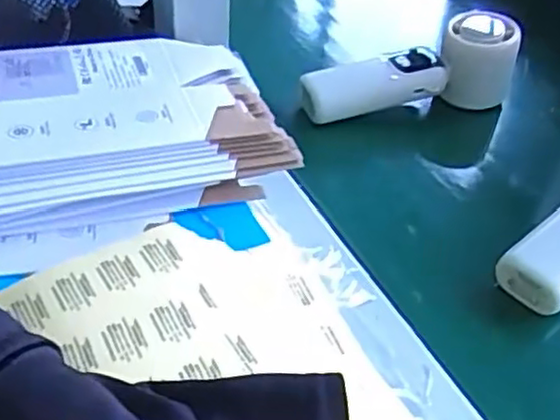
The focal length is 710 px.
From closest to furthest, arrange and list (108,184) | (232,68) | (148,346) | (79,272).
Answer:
(148,346) < (79,272) < (108,184) < (232,68)

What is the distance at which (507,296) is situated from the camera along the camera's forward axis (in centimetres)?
40.6

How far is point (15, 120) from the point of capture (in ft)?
1.259

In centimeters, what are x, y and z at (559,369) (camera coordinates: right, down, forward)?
(15.2, 8.7, 37.8)

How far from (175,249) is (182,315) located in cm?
4.7

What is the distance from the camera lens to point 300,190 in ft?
1.456

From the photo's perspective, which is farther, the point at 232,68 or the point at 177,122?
the point at 232,68

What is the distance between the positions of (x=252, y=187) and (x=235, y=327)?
12.0 centimetres

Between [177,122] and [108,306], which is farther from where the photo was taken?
[177,122]

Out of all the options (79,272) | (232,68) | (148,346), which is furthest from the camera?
(232,68)

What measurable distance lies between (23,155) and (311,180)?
177 mm

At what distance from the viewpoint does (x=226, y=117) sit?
42.0cm

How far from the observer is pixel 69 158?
0.368 metres

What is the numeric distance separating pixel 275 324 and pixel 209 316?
32 millimetres

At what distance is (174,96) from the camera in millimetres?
421

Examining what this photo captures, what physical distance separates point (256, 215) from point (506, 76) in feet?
0.788

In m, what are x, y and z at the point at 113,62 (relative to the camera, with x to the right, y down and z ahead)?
(-0.103, -0.091, 0.448)

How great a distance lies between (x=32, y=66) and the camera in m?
0.433

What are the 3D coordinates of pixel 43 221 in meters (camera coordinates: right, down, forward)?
(-0.126, 0.006, 0.381)

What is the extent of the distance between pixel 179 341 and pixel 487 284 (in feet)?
0.638

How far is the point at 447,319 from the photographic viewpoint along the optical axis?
0.389 metres

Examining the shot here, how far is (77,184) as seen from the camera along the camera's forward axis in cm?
37.8

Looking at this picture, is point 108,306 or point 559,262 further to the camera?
point 559,262
